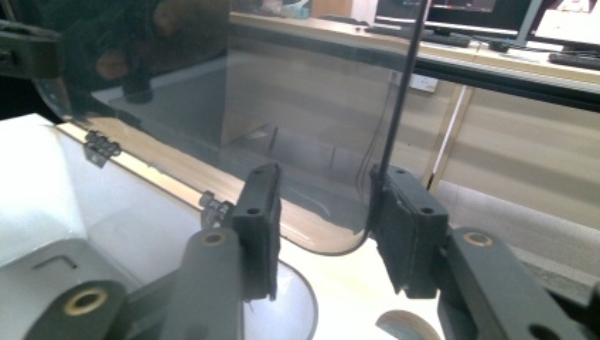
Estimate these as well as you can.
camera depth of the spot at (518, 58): 104.0 cm
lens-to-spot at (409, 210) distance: 7.3 cm
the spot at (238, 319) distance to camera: 4.8 cm
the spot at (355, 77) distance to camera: 8.0 cm
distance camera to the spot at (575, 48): 112.5 cm
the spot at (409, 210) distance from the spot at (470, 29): 152.4 cm
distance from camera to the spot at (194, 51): 11.9 cm
